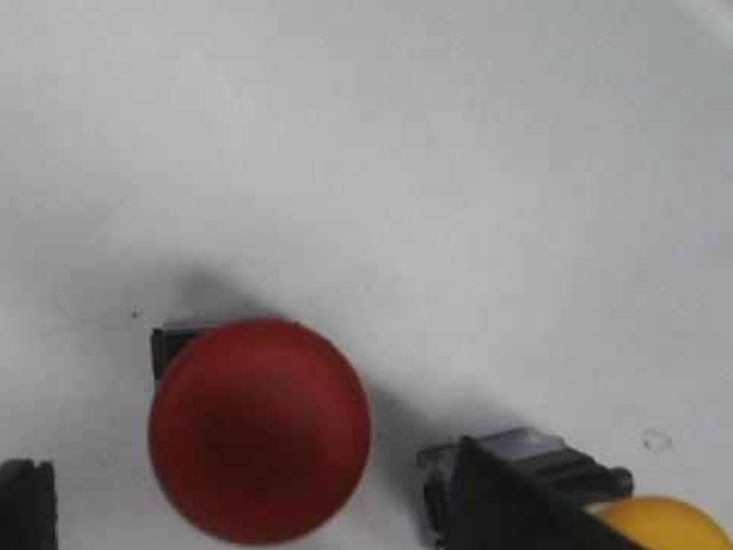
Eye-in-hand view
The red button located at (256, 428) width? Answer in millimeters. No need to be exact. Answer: roughly 38 millimetres
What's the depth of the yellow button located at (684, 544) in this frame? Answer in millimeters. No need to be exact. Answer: That's 138 millimetres.
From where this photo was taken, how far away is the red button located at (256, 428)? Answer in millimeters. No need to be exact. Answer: Maybe 127 millimetres.
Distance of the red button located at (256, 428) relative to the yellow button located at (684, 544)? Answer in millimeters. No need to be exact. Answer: Roughly 82 millimetres in a straight line.
